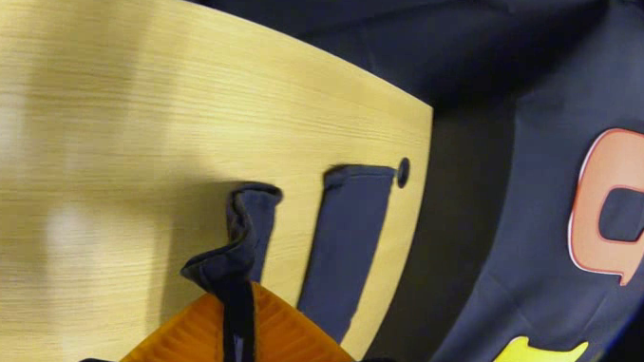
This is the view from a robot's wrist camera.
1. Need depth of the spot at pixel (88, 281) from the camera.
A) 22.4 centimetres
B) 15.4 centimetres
B
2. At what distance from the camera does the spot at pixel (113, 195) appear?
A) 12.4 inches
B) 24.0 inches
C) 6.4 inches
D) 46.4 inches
C
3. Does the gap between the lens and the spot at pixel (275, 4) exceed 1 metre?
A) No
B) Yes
A
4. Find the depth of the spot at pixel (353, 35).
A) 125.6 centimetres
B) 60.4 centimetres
B
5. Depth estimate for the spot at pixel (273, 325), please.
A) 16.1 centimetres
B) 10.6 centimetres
B
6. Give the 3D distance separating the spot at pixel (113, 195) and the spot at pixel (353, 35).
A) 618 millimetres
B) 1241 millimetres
A
